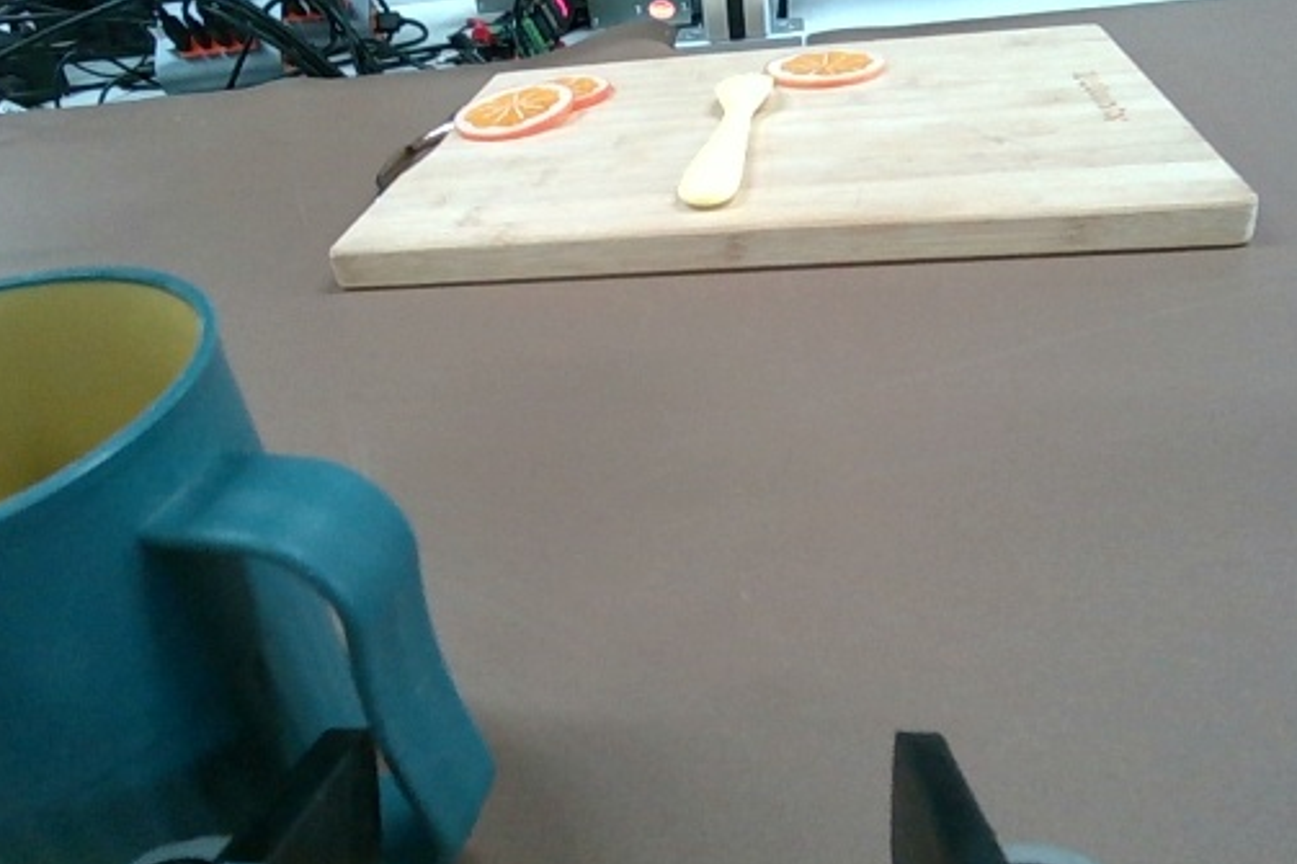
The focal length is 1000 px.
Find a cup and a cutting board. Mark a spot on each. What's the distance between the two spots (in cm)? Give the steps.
Cup: pixel (125, 604), depth ≈ 12.5 cm
Cutting board: pixel (994, 140), depth ≈ 39.5 cm
Gap across the image ≈ 23.2 cm
Depth gap = 39.5 - 12.5 = 27.0 cm
Straight-line distance = √(gap across the image² + depth gap²) = √(23.2² + 27.0²) = 35.6 cm
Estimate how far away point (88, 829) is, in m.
0.13
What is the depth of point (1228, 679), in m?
0.19
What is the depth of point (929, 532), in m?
0.23
